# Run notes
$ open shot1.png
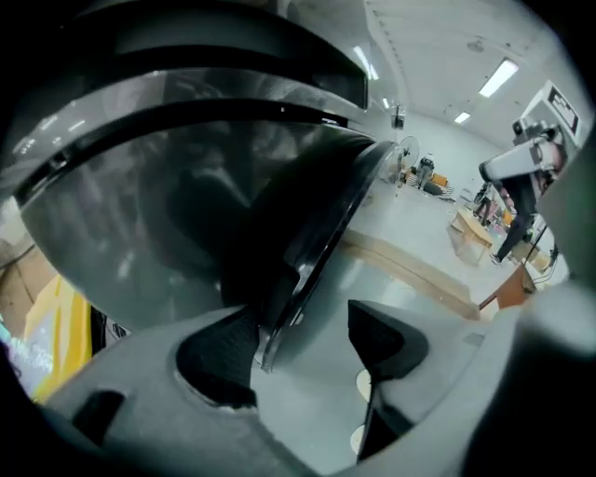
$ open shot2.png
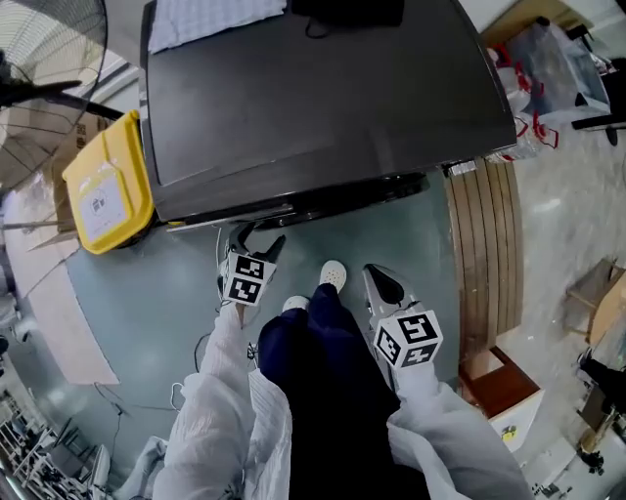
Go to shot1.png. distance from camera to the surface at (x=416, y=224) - 2.0 m
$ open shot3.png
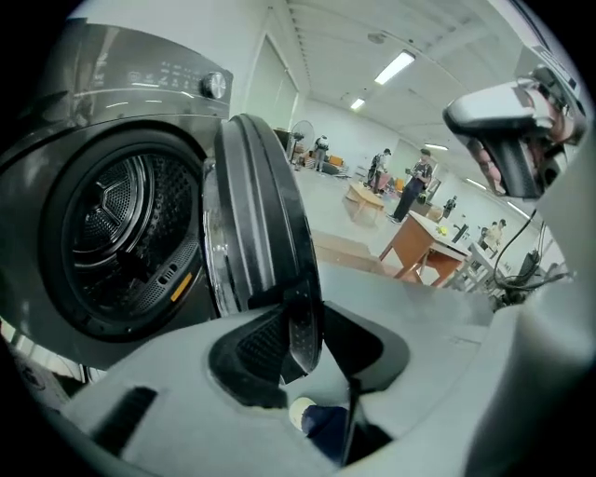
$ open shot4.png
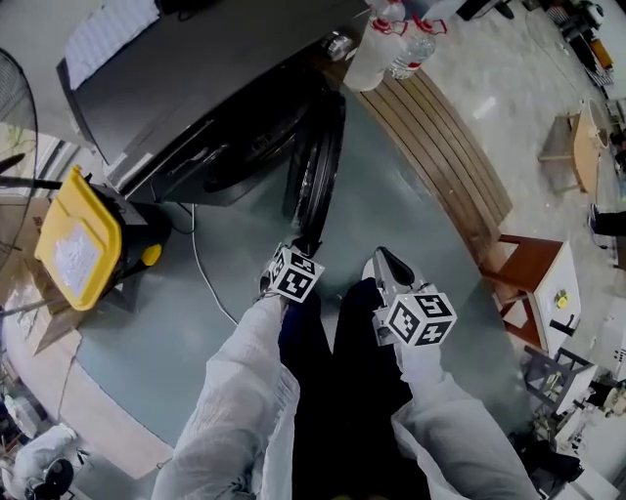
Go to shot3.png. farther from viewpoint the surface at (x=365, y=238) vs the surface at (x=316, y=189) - the surface at (x=316, y=189)
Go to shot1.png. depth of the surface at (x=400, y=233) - 1.8 m
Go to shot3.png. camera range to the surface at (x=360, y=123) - 4.2 m
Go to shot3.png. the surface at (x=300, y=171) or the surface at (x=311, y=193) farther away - the surface at (x=300, y=171)
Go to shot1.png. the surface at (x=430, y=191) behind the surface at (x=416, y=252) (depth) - 2.2 m
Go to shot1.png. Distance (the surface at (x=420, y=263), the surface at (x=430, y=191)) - 4.4 m
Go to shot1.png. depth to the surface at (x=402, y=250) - 1.4 m
